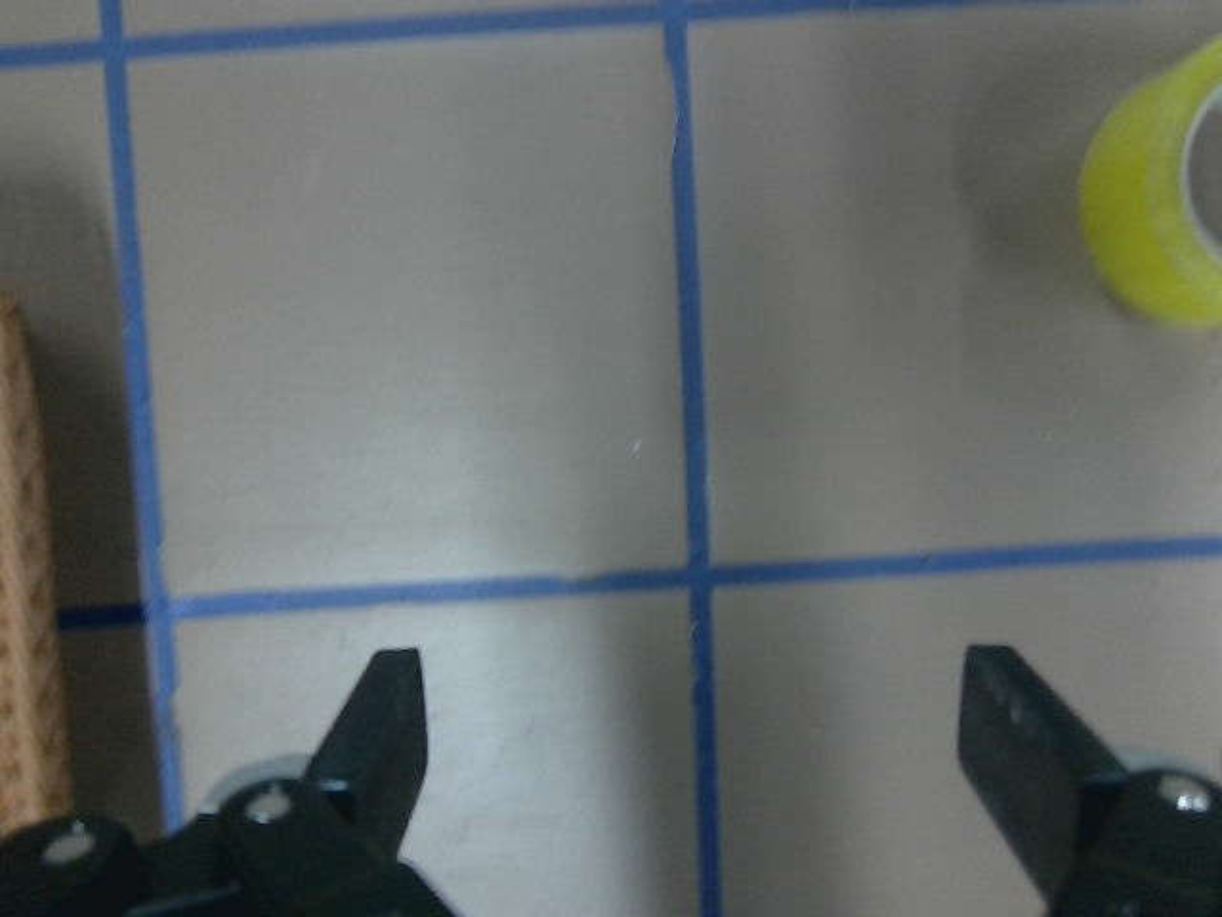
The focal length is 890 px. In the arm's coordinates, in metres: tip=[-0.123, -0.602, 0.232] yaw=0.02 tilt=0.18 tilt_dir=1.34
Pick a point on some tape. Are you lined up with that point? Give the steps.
Tape: pixel (1152, 247)
Going straight down, the gripper lands at: (641, 528)
Error right in the picture ~ 0.197 m
Error up in the picture ~ 0.112 m
Picture right, in the arm's axes = (cos(yaw), sin(yaw)) = (cos(0.02), sin(0.02)) = (1.000, 0.020)
Picture up, in the arm's axes = (-sin(yaw), cos(yaw)) = (-0.020, 1.000)
Move = error right * picture right + error up * picture up = 0.197 * (1.000, 0.020) + 0.112 * (-0.020, 1.000) = (0.195, 0.116) m
Target = tip + move = (-0.123, -0.602) + (0.195, 0.116) = (0.072, -0.486) m
Length of the move = sqrt(0.195**2 + 0.116**2) = 0.227 m
Lined up (within 0.02 m)? 0.227 >= 0.02, so no
